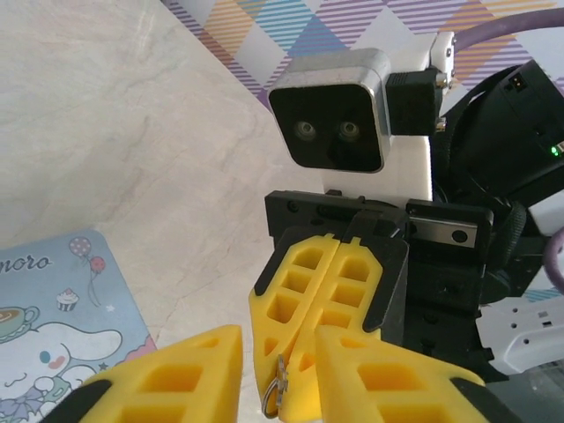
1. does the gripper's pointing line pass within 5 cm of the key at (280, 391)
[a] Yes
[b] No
[a] Yes
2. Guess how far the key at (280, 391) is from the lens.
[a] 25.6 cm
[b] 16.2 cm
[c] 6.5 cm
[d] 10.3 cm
[d] 10.3 cm
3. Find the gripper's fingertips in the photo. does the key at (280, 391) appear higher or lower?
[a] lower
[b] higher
[a] lower
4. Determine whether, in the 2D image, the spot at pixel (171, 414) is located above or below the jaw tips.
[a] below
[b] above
[a] below
